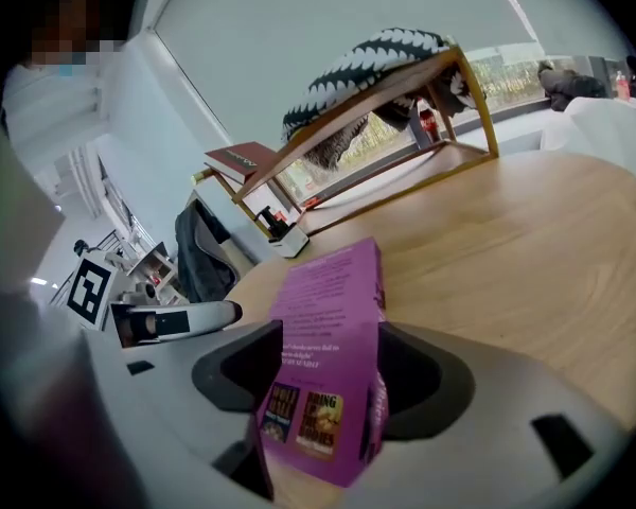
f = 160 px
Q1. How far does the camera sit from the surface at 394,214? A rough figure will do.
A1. The camera is 27 cm from the surface at 394,214.

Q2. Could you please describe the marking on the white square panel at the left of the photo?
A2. A blocky black-and-white marker pattern

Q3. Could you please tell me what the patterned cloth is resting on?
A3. The top of the wooden rack

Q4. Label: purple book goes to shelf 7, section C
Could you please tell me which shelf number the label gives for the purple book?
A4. The label says the purple book goes to shelf 7.

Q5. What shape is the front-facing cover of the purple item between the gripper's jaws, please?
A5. Rectangular

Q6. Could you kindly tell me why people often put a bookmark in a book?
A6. People use a bookmark so they can easily find the page where they stopped reading.

